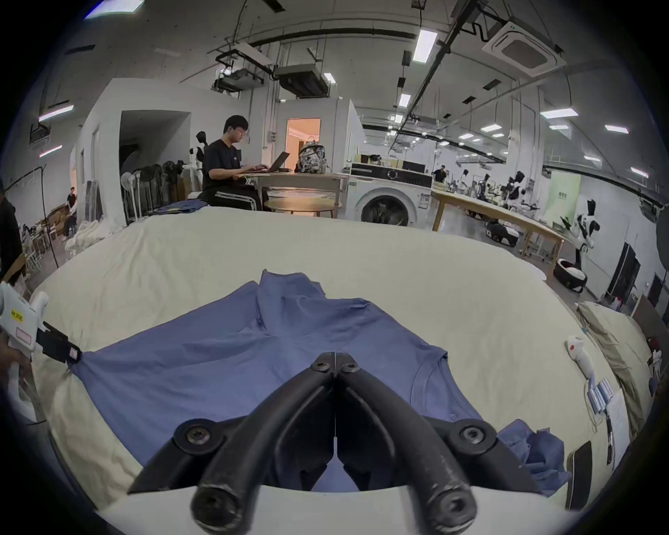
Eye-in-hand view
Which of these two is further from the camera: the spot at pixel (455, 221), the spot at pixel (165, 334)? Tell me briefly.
The spot at pixel (455, 221), it's more distant.
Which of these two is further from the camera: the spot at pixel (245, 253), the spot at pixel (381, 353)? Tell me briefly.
The spot at pixel (245, 253), it's more distant.
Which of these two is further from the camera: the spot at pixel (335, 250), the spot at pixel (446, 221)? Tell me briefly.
The spot at pixel (446, 221), it's more distant.
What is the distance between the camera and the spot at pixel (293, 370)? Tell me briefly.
Around 23.8 cm.
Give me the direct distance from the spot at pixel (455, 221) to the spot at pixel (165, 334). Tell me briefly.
About 555.0 cm.
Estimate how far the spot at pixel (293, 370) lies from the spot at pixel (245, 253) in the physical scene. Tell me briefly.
roughly 38.4 cm
